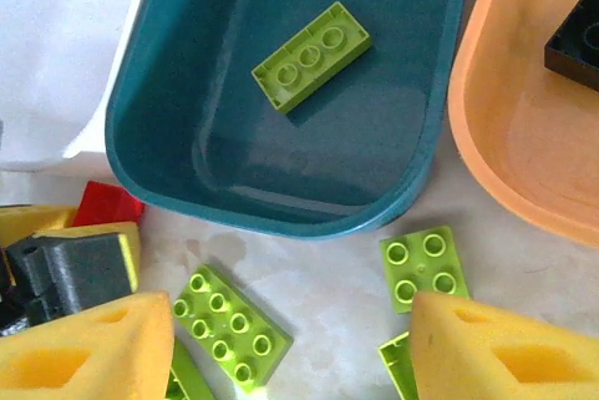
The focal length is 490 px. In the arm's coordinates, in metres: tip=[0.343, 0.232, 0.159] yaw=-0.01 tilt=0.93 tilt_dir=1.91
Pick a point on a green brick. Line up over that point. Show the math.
Green brick: at (420, 262)
Going straight down, the gripper lands at: (428, 327)
Offset right in the image ≈ 0.003 m
Offset up in the image ≈ 0.026 m
Image right, in the arm's axes = (cos(yaw), sin(yaw)) = (cos(-0.01), sin(-0.01)) = (1.000, -0.010)
Image up, in the arm's axes = (-sin(yaw), cos(yaw)) = (0.010, 1.000)
Move = offset right × image right + offset up × image up = 0.003 × (1.000, -0.010) + 0.026 × (0.010, 1.000) = (0.003, 0.026) m
New position = tip + move = (0.343, 0.232) + (0.003, 0.026) = (0.346, 0.258) m
Distance to move = √(0.003² + 0.026²) = 0.026 m
Lined up before moving (within 0.02 m)? 0.026 ≥ 0.02, so no
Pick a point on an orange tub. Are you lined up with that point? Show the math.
Orange tub: at (585, 163)
Going straight down, the gripper lands at: (428, 327)
Offset right in the image ≈ 0.075 m
Offset up in the image ≈ 0.066 m
Image right, in the arm's axes = (cos(yaw), sin(yaw)) = (cos(-0.01), sin(-0.01)) = (1.000, -0.010)
Image up, in the arm's axes = (-sin(yaw), cos(yaw)) = (0.010, 1.000)
Move = offset right × image right + offset up × image up = 0.075 × (1.000, -0.010) + 0.066 × (0.010, 1.000) = (0.076, 0.065) m
New position = tip + move = (0.343, 0.232) + (0.076, 0.065) = (0.419, 0.297) m
Distance to move = √(0.076² + 0.065²) = 0.100 m
Lined up (within 0.02 m)? 0.100 ≥ 0.02, so no
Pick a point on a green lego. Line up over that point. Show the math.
Green lego: at (334, 39)
Going straight down, the gripper lands at: (428, 327)
Offset right in the image ≈ -0.033 m
Offset up in the image ≈ 0.151 m
Image right, in the arm's axes = (cos(yaw), sin(yaw)) = (cos(-0.01), sin(-0.01)) = (1.000, -0.010)
Image up, in the arm's axes = (-sin(yaw), cos(yaw)) = (0.010, 1.000)
Move = offset right × image right + offset up × image up = -0.033 × (1.000, -0.010) + 0.151 × (0.010, 1.000) = (-0.031, 0.151) m
New position = tip + move = (0.343, 0.232) + (-0.031, 0.151) = (0.312, 0.383) m
Distance to move = √((-0.031)² + 0.151²) = 0.154 m
Lined up before moving (within 0.02 m)? 0.154 ≥ 0.02, so no
